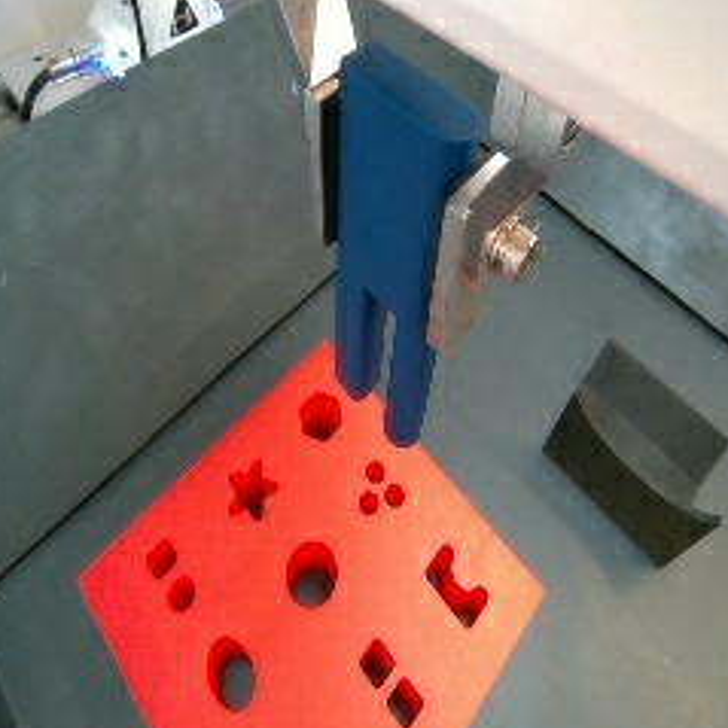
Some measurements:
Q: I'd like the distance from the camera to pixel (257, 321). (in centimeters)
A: It's about 46.8 centimeters away.
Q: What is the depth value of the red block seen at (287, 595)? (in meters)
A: 0.324 meters from the camera.
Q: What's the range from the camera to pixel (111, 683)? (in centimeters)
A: Pixel (111, 683) sits about 33.7 centimeters away.
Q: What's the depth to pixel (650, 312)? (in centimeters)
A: The depth is 52.8 centimeters.
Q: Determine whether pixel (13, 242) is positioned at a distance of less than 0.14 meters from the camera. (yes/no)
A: no
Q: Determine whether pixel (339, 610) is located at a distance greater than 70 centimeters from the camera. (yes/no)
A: no
